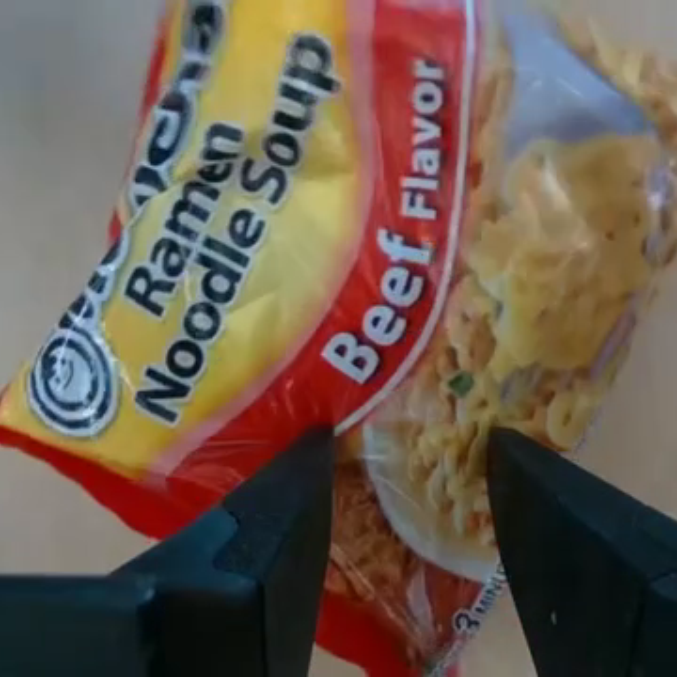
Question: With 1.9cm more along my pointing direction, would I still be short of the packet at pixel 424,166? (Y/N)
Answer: N

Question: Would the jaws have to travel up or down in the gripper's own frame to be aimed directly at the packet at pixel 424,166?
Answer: up

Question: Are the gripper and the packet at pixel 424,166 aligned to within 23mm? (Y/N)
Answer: N

